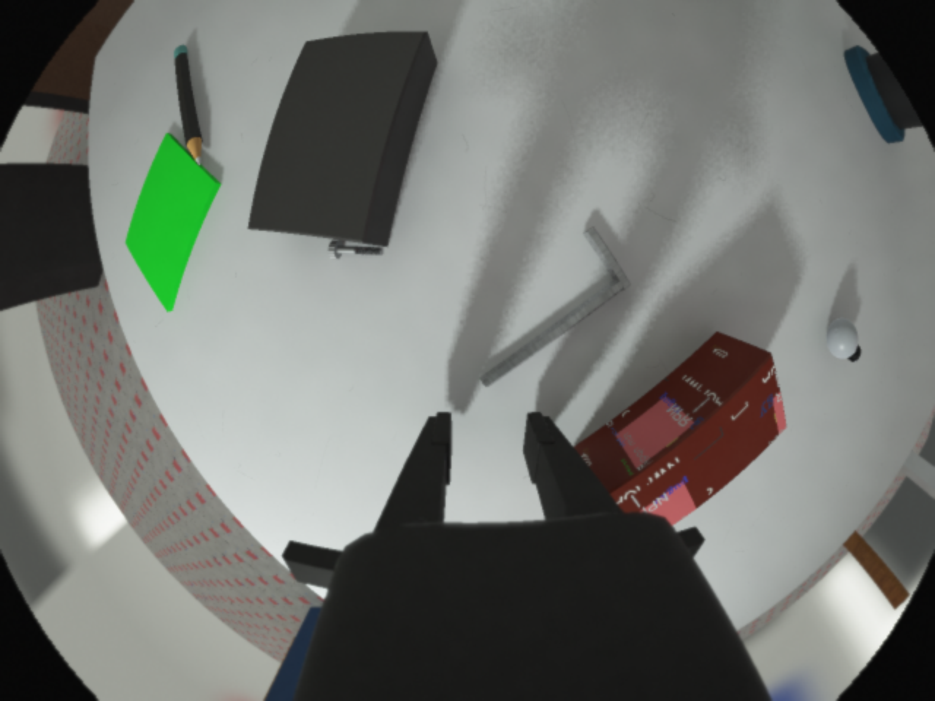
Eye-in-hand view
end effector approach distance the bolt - 9 mm
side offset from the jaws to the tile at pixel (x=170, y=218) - Left by 168 mm
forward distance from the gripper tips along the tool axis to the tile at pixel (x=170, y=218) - 22 mm
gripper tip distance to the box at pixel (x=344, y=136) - 114 mm
